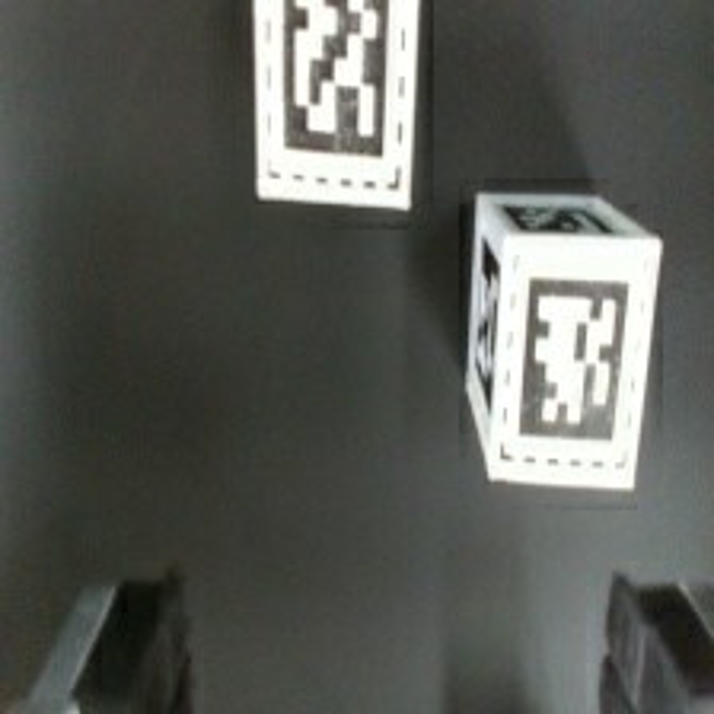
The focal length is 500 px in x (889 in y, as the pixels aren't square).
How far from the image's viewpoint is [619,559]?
0.147 metres

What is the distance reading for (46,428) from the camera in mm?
145

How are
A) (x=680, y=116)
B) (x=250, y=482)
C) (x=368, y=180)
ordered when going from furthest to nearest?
(x=250, y=482) → (x=680, y=116) → (x=368, y=180)

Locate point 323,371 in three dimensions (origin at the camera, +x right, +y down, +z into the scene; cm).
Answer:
(-1.1, 0.3, 13.9)

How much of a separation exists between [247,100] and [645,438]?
0.390ft

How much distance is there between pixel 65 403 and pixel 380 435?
8.9cm

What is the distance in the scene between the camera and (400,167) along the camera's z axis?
9.9 centimetres

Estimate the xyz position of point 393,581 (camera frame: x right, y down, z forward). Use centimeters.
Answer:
(1.0, 3.9, 15.1)

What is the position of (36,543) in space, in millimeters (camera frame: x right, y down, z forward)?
(-98, 33, 152)

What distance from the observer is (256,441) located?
144mm

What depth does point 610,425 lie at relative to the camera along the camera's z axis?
0.352 feet

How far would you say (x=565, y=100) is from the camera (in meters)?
0.125

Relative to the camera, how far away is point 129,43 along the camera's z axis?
12.5cm

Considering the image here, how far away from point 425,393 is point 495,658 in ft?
0.177

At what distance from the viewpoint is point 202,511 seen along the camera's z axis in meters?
0.148

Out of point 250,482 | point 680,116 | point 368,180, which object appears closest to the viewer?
point 368,180

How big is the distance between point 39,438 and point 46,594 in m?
0.030

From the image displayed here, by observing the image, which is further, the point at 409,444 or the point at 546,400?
the point at 409,444

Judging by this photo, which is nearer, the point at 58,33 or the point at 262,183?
the point at 262,183

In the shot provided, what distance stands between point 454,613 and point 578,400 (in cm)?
6.3

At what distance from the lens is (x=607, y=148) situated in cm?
12.7

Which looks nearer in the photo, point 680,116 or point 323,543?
point 680,116

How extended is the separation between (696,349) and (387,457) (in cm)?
8.5
